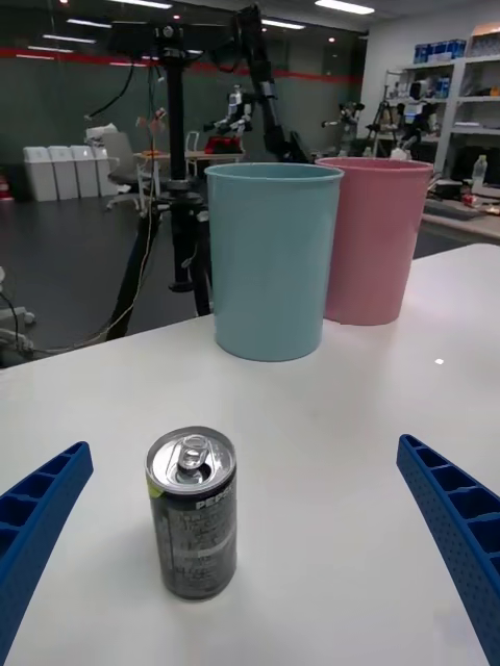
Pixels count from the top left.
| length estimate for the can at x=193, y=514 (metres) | 0.11 |
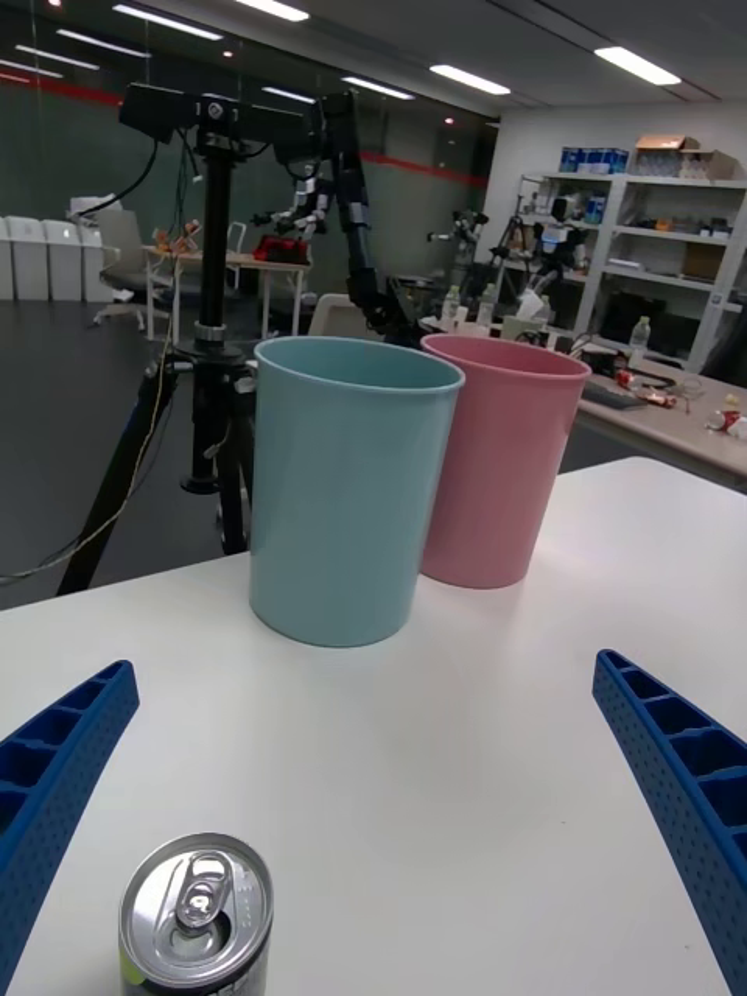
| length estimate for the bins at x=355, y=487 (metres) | 0.27 |
